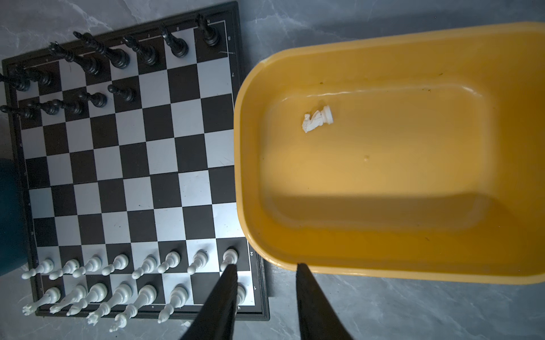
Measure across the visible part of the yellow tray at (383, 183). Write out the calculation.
True size: about 16.3 cm
Edge pixels: (389, 37), (389, 277)
Size in the image = 277 - 37 = 240 px
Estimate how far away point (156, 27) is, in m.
0.210
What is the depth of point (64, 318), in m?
0.273
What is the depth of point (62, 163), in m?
0.238
